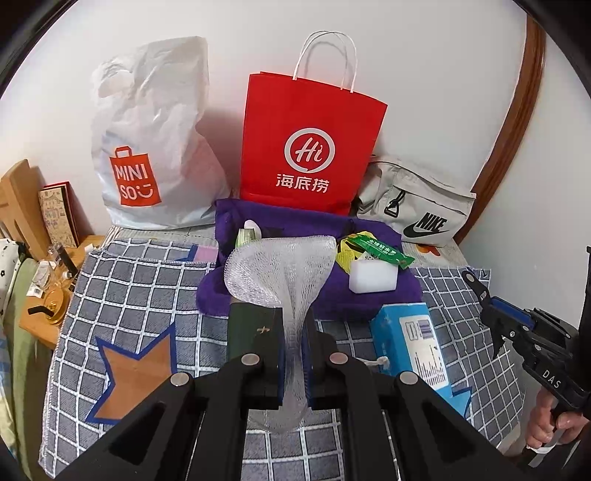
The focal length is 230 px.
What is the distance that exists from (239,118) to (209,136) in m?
0.074

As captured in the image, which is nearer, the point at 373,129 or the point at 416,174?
the point at 373,129

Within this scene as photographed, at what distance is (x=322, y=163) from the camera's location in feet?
1.222

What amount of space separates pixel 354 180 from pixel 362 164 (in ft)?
0.115

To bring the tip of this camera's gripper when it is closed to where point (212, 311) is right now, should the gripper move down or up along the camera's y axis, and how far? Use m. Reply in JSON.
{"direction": "down", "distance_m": 0.039}

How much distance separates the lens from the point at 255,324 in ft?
0.784

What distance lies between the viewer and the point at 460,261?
20.51 inches

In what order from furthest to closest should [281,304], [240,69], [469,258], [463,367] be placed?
[469,258] → [240,69] → [463,367] → [281,304]

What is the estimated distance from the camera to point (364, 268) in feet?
1.136

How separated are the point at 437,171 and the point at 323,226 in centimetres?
40.9

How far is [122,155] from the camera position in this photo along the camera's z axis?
23.1cm

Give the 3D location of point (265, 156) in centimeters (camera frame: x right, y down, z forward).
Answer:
(-4.5, -17.1, 36.0)

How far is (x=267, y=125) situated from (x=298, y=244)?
27.0 centimetres

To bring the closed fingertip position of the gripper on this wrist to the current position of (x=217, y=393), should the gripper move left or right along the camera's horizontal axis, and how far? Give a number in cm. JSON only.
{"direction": "left", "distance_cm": 2.3}

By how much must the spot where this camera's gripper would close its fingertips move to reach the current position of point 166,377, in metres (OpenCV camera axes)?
(-0.157, 0.115, 0.092)

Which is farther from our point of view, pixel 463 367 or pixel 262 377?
pixel 463 367

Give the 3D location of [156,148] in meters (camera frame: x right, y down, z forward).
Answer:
(-0.180, -0.145, 0.238)

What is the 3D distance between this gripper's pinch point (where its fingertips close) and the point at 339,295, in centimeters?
23.8

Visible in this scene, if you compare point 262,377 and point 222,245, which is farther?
point 222,245

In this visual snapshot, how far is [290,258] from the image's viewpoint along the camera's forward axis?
13.6 cm

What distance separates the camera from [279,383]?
7.1 cm

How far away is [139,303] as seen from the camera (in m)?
0.278

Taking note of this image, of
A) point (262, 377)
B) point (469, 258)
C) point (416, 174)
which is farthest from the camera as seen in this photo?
point (469, 258)

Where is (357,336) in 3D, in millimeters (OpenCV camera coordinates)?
(99, 120, 318)

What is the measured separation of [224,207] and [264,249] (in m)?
0.280

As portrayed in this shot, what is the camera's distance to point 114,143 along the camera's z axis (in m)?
0.215

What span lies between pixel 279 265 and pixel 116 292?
31.0 centimetres
